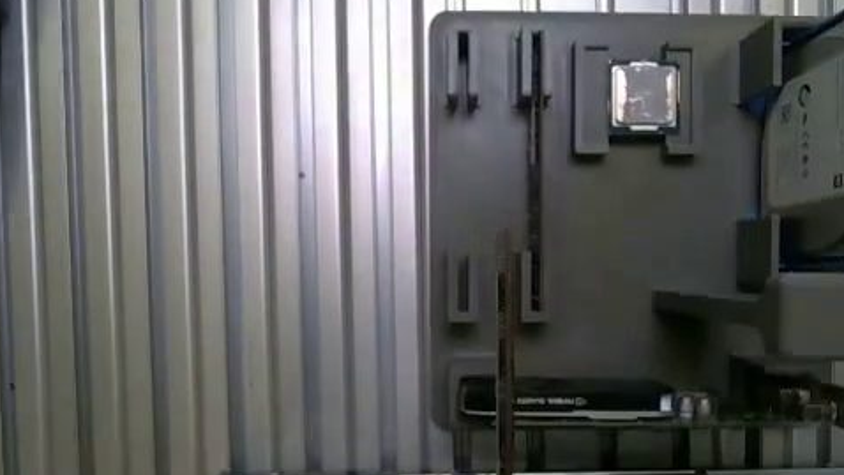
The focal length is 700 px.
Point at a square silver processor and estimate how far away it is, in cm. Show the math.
Pixel: (643, 87)
Opposite edges: (644, 62), (644, 131)
Span in pixels = 131 - 62 = 69 px
Physical span ~ 3.4 cm
Depth = focal length * physical span / span in pixels = 700 * 3.4 / 69 = 34.5 cm
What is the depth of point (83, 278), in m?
0.360
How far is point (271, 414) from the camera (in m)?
0.364
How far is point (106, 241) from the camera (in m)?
0.358
